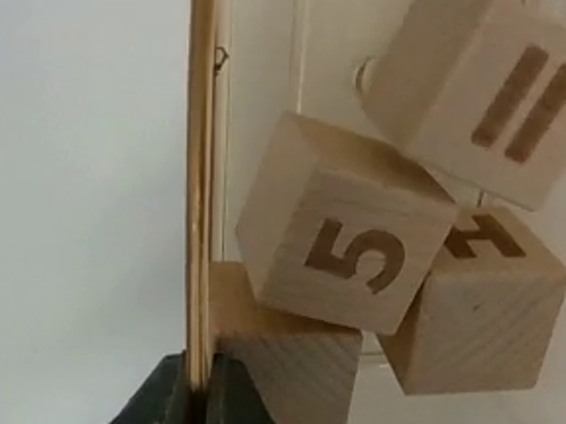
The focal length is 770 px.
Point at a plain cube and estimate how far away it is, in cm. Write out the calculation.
Pixel: (480, 322)
Edge pixels: (436, 393), (537, 239)
Size in pixels = sqrt((537 - 436)**2 + (393 - 239)**2) = 184 px
Real size ~ 3.5 cm
Depth = focal length * real size / size in pixels = 770 * 3.5 / 184 = 14.6 cm
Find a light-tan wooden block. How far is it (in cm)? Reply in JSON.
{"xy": [340, 230], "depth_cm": 12.5}
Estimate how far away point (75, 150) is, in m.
0.240
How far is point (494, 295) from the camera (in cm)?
13.4
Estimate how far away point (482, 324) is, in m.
0.137
